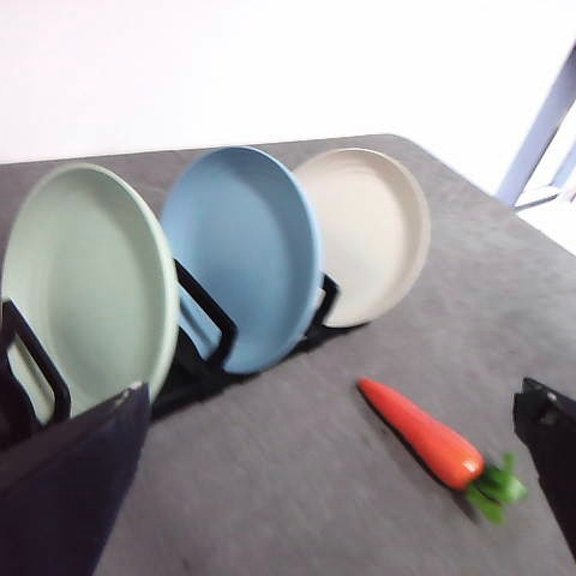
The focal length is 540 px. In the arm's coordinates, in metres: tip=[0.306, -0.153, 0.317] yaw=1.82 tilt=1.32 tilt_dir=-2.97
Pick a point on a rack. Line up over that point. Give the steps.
Rack: pixel (201, 361)
Where the gripper would land: below the image
Offset right in the image ~ -0.052 m
Offset up in the image ~ 0.278 m
Image right, in the arm's axes = (cos(yaw), sin(yaw)) = (cos(1.82), sin(1.82)) = (-0.247, 0.969)
Image up, in the arm's axes = (-sin(yaw), cos(yaw)) = (-0.969, -0.247)
Move = offset right * image right + offset up * image up = -0.052 * (-0.247, 0.969) + 0.278 * (-0.969, -0.247) = (-0.257, -0.119) m
New position = tip + move = (0.306, -0.153) + (-0.257, -0.119) = (0.049, -0.272) m
Distance to move = sqrt((-0.257)**2 + (-0.119)**2) = 0.283 m
Already lined up (within 0.02 m)? 0.283 >= 0.02, so no
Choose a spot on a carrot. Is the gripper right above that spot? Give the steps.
Carrot: pixel (429, 439)
Where the gripper would land: below the image
Offset right in the image ~ 0.170 m
Offset up in the image ~ 0.244 m
Image right, in the arm's axes = (cos(yaw), sin(yaw)) = (cos(1.82), sin(1.82)) = (-0.247, 0.969)
Image up, in the arm's axes = (-sin(yaw), cos(yaw)) = (-0.969, -0.247)
Move = offset right * image right + offset up * image up = 0.170 * (-0.247, 0.969) + 0.244 * (-0.969, -0.247) = (-0.278, 0.104) m
New position = tip + move = (0.306, -0.153) + (-0.278, 0.104) = (0.028, -0.049) m
Distance to move = sqrt((-0.278)**2 + 0.104**2) = 0.297 m
Lined up (within 0.02 m)? 0.297 >= 0.02, so no
